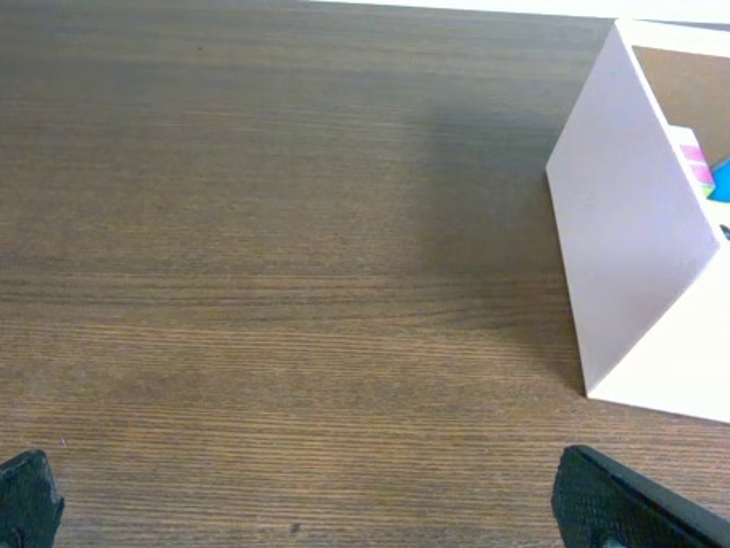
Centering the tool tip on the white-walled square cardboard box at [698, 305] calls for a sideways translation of 5.7 inches to the right.
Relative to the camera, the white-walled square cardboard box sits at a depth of 7.7 inches.
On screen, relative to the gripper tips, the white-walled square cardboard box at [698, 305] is higher.
